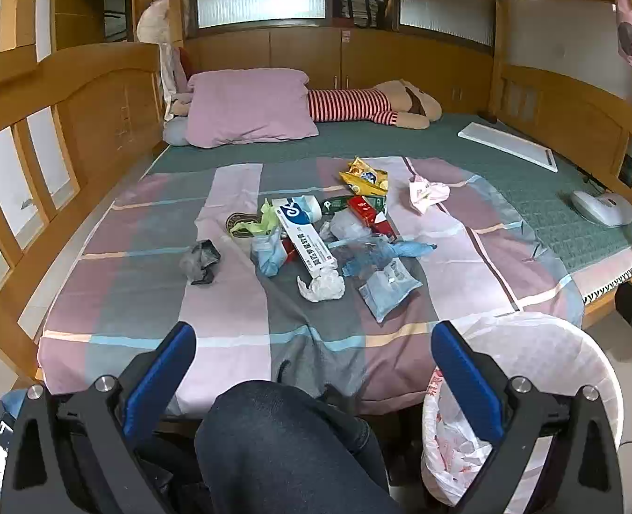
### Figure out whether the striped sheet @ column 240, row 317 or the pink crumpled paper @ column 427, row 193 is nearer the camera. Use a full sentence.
Of the pink crumpled paper @ column 427, row 193 and the striped sheet @ column 240, row 317, nearest the camera position is the striped sheet.

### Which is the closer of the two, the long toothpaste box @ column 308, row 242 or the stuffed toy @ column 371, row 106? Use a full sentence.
Looking at the long toothpaste box @ column 308, row 242 and the stuffed toy @ column 371, row 106, the camera sits closer to the long toothpaste box.

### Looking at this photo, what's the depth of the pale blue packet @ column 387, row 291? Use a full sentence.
Measured from the camera, the pale blue packet @ column 387, row 291 is 374 mm away.

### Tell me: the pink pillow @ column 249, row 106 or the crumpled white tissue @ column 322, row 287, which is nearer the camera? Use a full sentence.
Between the crumpled white tissue @ column 322, row 287 and the pink pillow @ column 249, row 106, the nearer to the camera turns out to be the crumpled white tissue.

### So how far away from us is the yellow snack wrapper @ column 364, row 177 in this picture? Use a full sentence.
Relative to the camera, the yellow snack wrapper @ column 364, row 177 sits at a depth of 632 mm.

